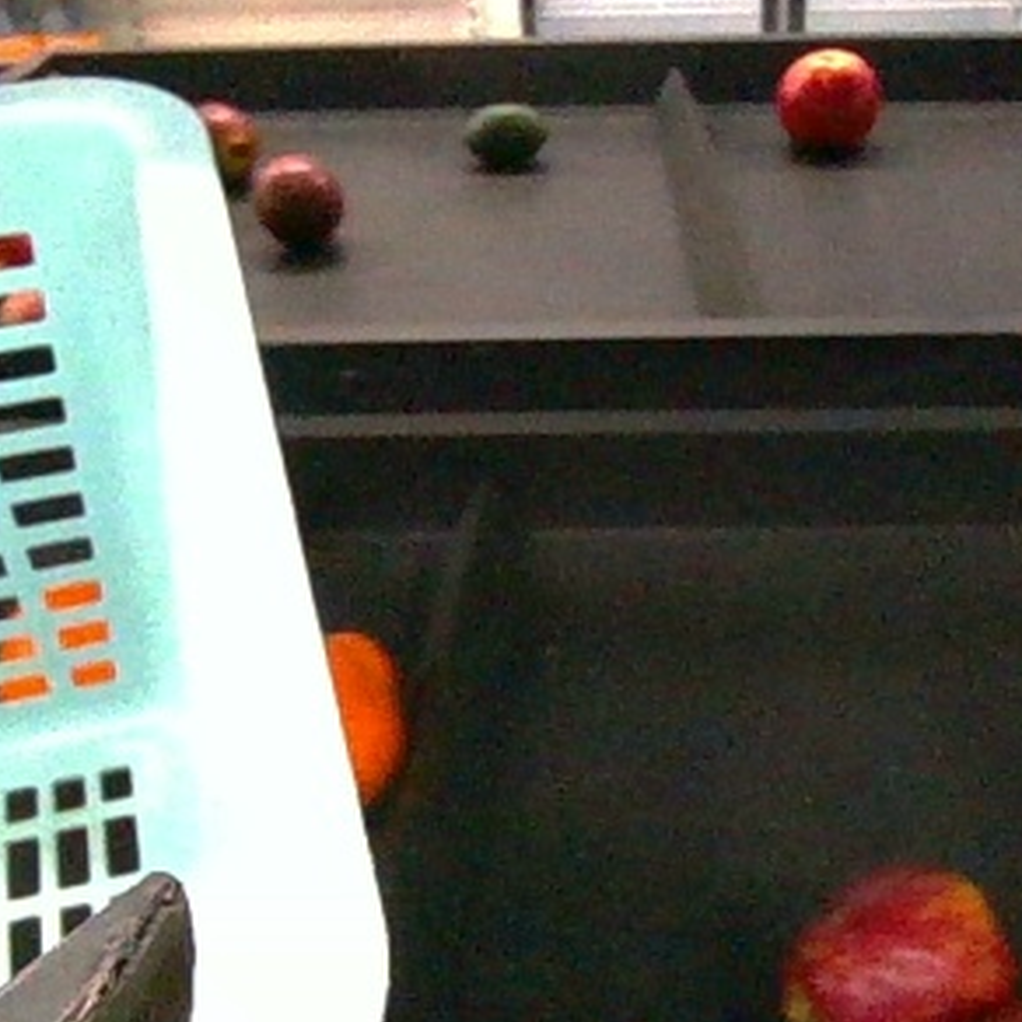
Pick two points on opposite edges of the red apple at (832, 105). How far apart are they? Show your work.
Physical span ~ 8.4 cm
Endpoints: (775, 105), (880, 105)
Apparent span = 880 - 775 = 105 px
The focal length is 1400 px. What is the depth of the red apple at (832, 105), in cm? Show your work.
Depth = focal length * physical span / apparent span = 1400 * 8.4 / 105 = 112.0 cm
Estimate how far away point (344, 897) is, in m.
0.181
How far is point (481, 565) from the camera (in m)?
0.560
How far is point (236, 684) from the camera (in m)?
0.206
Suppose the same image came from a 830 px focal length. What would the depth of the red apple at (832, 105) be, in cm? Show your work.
Depth = focal length * physical span / apparent span = 830 * 8.4 / 105 = 66.4 cm
